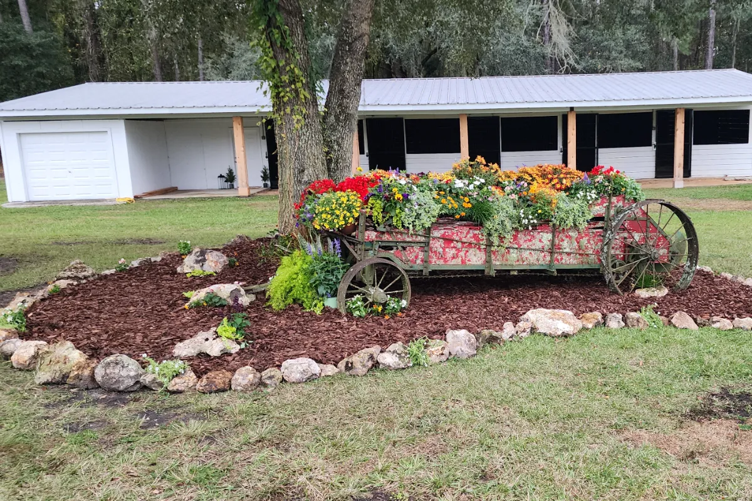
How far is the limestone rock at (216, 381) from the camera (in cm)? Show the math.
Edge pixels: (196, 384), (231, 379)
Real span ~ 22.7 cm
Apparent span = sqrt((231 - 196)**2 + (384 - 379)**2) = 35 px
Focal length ~ 600 px
Distance = focal length * real span / apparent span = 600 * 22.7 / 35 = 389.1 cm
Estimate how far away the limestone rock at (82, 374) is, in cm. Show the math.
Edge pixels: (66, 382), (97, 382)
Real span ~ 20.6 cm
Apparent span = 97 - 66 = 31 px
Distance = focal length * real span / apparent span = 600 * 20.6 / 31 = 398.7 cm
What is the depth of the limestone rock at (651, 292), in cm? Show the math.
Edge pixels: (635, 295), (668, 290)
Real span ~ 30.9 cm
Apparent span = sqrt((668 - 635)**2 + (295 - 290)**2) = 33 px
Distance = focal length * real span / apparent span = 600 * 30.9 / 33 = 561.8 cm
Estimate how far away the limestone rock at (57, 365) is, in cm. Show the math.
Edge pixels: (71, 342), (36, 383)
Real span ~ 36.6 cm
Apparent span = sqrt((71 - 36)**2 + (383 - 342)**2) = 54 px
Distance = focal length * real span / apparent span = 600 * 36.6 / 54 = 406.7 cm
